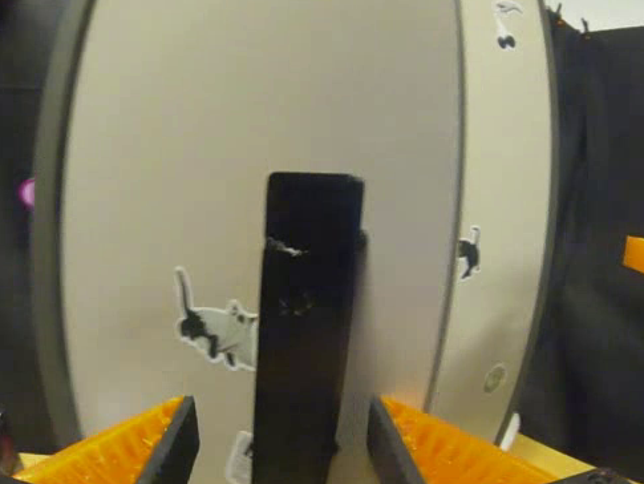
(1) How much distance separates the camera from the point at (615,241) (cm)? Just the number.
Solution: 88
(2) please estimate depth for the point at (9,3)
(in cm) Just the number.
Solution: 41
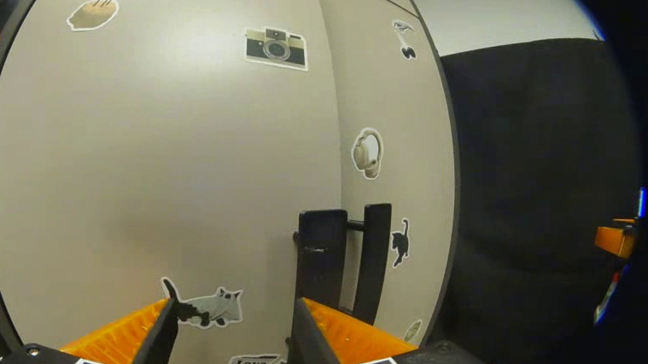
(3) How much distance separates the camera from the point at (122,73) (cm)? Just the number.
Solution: 13
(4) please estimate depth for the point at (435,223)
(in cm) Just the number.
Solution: 35
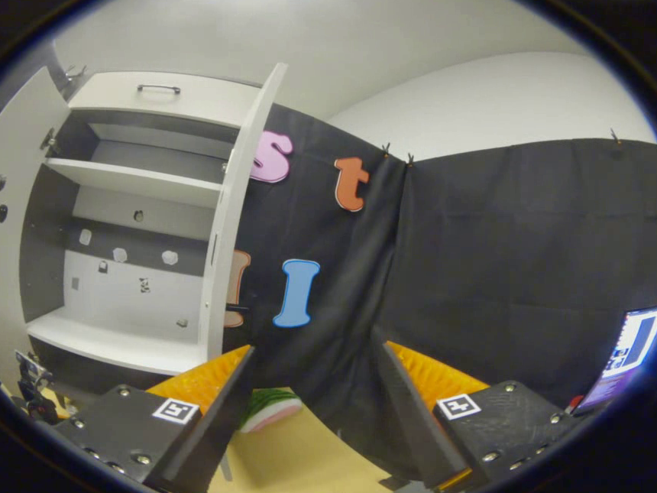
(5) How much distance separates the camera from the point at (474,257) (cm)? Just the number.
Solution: 86
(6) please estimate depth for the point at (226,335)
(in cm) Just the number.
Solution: 82
